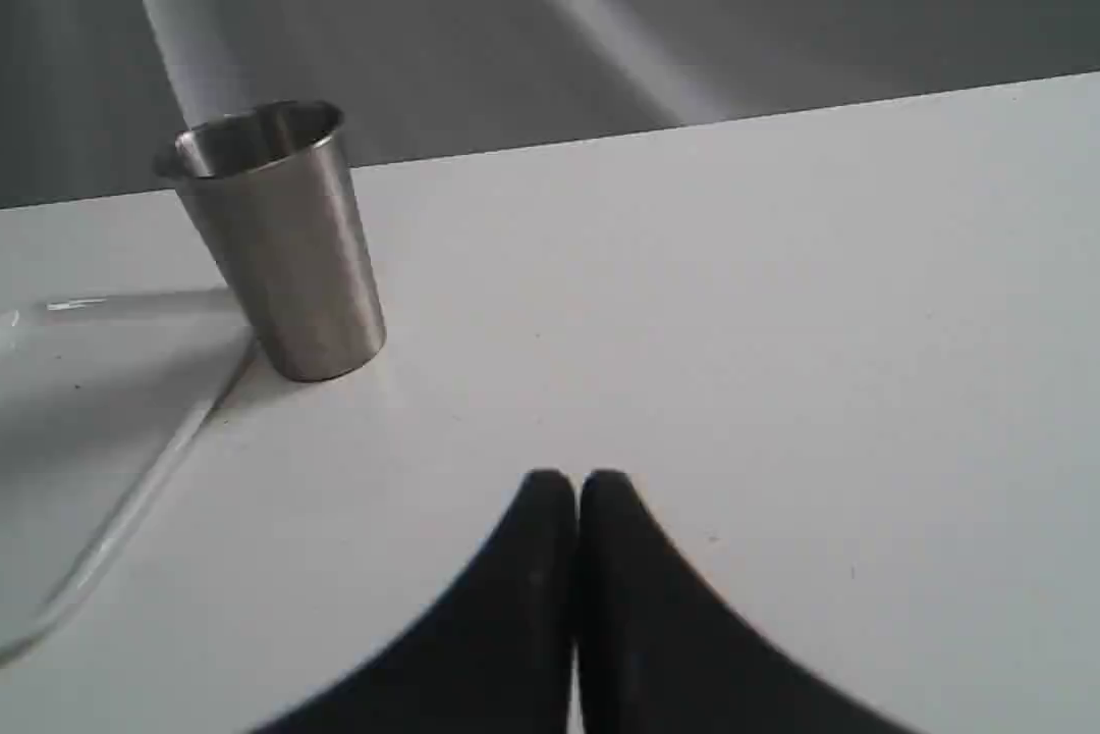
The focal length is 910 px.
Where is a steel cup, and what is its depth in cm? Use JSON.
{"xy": [276, 234], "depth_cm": 41.2}
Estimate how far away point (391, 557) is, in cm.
35.6
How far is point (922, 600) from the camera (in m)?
0.307
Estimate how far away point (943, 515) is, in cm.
33.7
